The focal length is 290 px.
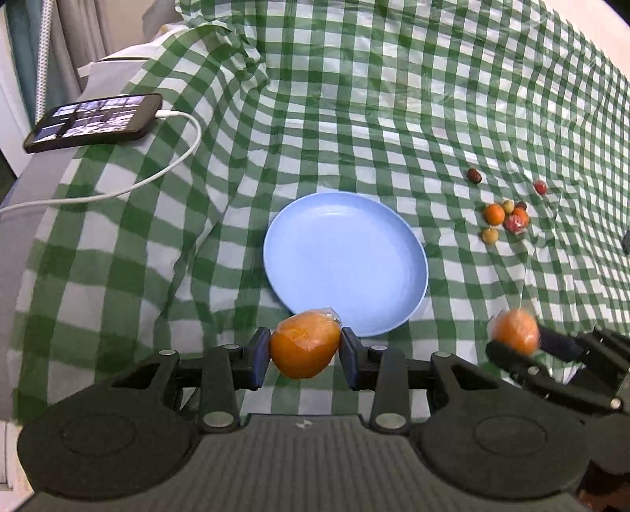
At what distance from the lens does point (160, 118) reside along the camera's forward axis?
0.861 feet

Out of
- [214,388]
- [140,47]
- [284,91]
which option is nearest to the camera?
[214,388]

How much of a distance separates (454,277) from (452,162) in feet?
0.885

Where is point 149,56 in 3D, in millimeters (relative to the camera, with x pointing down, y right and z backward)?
(-287, -217, -287)

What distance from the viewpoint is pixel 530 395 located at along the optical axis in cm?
5.7

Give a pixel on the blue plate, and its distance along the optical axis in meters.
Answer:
(342, 259), 0.361 meters

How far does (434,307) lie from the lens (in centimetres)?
34.0

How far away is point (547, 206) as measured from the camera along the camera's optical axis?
1.543 feet

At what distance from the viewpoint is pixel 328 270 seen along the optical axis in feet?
1.150

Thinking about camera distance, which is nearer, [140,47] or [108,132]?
[108,132]

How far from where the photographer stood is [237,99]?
44.0 centimetres

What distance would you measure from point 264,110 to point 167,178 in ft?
1.052

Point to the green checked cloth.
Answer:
[393, 117]

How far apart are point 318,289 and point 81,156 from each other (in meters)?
0.291

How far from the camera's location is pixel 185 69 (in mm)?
320

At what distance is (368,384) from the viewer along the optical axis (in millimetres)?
96

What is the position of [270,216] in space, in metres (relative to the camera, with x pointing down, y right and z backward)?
(-0.062, -0.048, -0.386)

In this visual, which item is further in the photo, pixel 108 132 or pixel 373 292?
pixel 373 292

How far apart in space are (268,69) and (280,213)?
1.213ft
